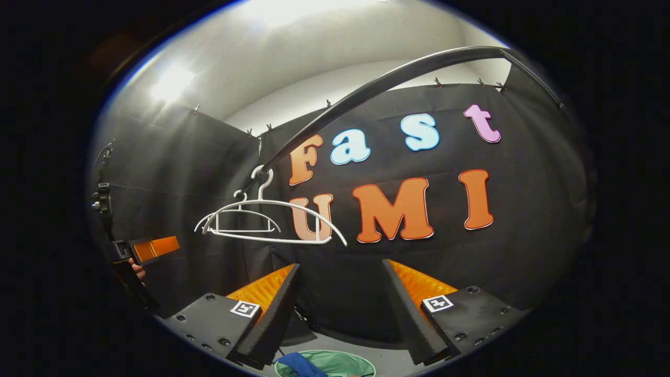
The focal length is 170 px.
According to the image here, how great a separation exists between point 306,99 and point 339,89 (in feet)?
1.14

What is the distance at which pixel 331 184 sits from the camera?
0.87m

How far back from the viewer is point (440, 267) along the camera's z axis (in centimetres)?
54.2

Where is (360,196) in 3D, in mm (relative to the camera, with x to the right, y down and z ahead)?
(114, 19, 772)

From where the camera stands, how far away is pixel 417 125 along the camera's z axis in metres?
0.68

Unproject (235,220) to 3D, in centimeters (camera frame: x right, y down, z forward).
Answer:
(-65.9, 20.4, 94.3)

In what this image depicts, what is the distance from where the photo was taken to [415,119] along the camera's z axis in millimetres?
689

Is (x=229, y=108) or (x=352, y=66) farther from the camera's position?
(x=229, y=108)

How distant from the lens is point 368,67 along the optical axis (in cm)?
113.5

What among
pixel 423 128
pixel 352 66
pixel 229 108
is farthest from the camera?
pixel 229 108

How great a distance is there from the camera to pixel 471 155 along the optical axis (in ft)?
1.78

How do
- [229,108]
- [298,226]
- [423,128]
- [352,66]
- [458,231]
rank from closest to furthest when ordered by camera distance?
[458,231] → [423,128] → [298,226] → [352,66] → [229,108]

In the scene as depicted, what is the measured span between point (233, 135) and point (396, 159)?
1.25 metres

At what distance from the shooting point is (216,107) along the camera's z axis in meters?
1.59

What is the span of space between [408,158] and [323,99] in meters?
1.03

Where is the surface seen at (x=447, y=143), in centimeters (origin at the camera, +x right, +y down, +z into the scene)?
(49.5, -24.7, 60.2)

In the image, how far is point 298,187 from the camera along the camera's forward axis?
988mm

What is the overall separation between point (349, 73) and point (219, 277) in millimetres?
2095

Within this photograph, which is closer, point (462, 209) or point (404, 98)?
point (462, 209)

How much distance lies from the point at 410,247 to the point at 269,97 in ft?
7.60

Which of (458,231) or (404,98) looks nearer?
(458,231)

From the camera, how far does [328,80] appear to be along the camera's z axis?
1.29 metres

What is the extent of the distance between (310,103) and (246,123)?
98.7 cm
